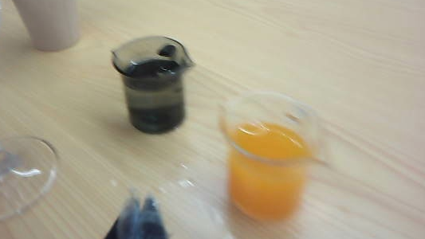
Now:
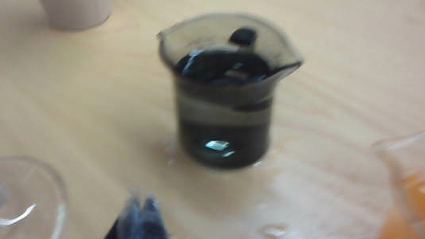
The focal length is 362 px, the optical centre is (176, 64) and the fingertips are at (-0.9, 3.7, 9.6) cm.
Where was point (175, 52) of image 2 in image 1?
[123, 62]
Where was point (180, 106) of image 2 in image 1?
[128, 97]
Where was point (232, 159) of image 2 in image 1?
[161, 127]
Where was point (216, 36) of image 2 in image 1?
[150, 51]
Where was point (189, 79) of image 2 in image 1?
[132, 78]
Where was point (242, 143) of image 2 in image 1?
[166, 116]
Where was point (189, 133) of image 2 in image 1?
[135, 114]
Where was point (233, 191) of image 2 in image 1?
[161, 145]
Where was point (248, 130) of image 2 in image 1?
[169, 108]
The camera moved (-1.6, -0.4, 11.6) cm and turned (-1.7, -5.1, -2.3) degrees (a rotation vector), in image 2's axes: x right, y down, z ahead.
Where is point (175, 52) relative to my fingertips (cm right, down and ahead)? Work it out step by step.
Same point in image 1: (123, 62)
Lens distortion: small
Without the rotation = (123, 62) rotated by (1.7, 5.1, 2.3) degrees = (156, 50)
Disparity in x = 156 − 175 = -19 px
Pixels from centre = 156 − 176 = -20 px
Depth = (focal length × move right − pixels from centre × move ahead) ÷ disparity = (362 × (-1.6) − (-20) × 11.6) ÷ (-19) = (-579.2 − (-232)) ÷ (-19) = -347.2 ÷ (-19) = 18.3 cm
Right of the camera = (x − centre x) × depth ÷ focal length = (175 − 176) × 18.3 ÷ 362 = -0.1 cm
Down from the camera = (y − centre y) × depth ÷ focal length = (52 − 64) × 18.3 ÷ 362 = -0.6 cm
From the fingertips = (right, down, depth) − fingertips = (-0.1, -0.6, 18.3) − (-0.9, 3.7, 9.6) = (0.8, -4.3, 8.7) cm
Is that point where the fingertips would close? no
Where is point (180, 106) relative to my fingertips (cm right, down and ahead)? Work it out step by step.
Same point in image 1: (128, 97)
Lens distortion: small
Without the rotation = (128, 97) rotated by (1.7, 5.1, 2.3) degrees = (159, 85)
Disparity in x = 159 − 180 = -21 px
Pixels from centre = 159 − 176 = -17 px
Depth = (focal length × move right − pixels from centre × move ahead) ÷ disparity = (362 × (-1.6) − (-17) × 11.6) ÷ (-21) = (-579.2 − (-197.2)) ÷ (-21) = -382 ÷ (-21) = 18.2 cm
Right of the camera = (x − centre x) × depth ÷ focal length = (180 − 176) × 18.2 ÷ 362 = 0.2 cm
Down from the camera = (y − centre y) × depth ÷ focal length = (106 − 64) × 18.2 ÷ 362 = 2.1 cm
From the fingertips = (right, down, depth) − fingertips = (0.2, 2.1, 18.2) − (-0.9, 3.7, 9.6) = (1.1, -1.6, 8.6) cm
Is that point where the fingertips would close? no
